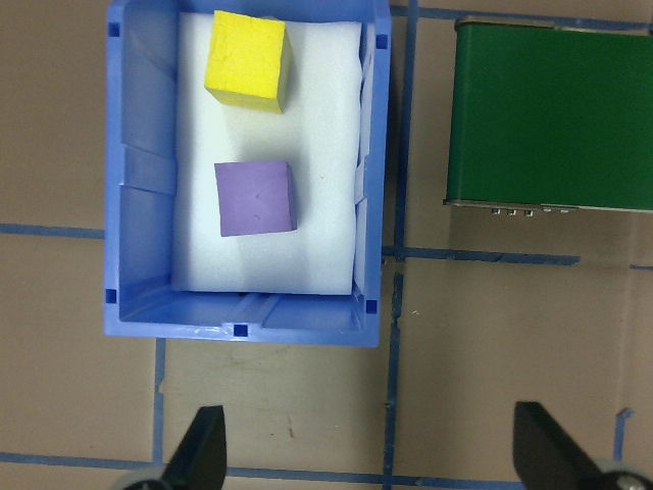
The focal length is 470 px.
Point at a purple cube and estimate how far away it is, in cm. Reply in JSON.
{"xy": [255, 197], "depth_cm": 37.9}
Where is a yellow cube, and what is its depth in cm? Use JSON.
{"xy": [247, 58], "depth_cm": 37.3}
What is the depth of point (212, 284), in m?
0.436
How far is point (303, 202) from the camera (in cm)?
43.5
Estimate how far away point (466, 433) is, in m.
0.483
